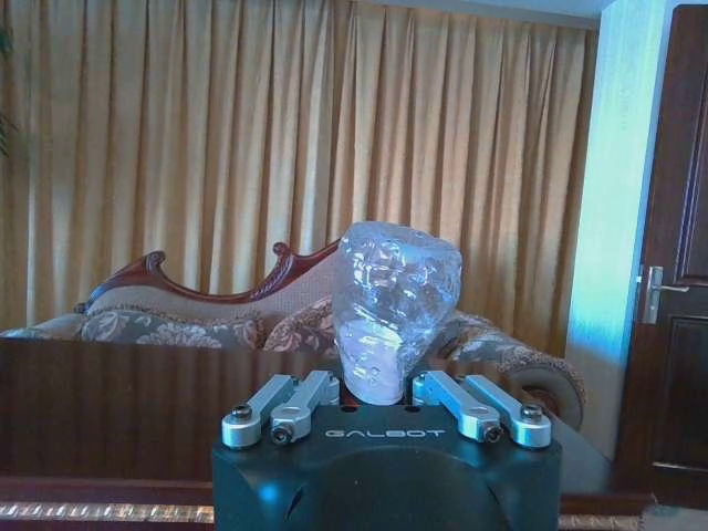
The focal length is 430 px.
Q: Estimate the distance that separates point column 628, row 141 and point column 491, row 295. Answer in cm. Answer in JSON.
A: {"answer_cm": 114.2}
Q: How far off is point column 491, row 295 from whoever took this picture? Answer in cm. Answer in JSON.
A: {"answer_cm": 271.0}
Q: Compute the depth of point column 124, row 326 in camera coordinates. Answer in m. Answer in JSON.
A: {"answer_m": 1.700}
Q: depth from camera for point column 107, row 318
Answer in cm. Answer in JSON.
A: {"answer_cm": 171.1}
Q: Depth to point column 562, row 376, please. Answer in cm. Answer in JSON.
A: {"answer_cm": 123.6}
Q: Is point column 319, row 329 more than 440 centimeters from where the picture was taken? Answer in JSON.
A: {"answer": false}
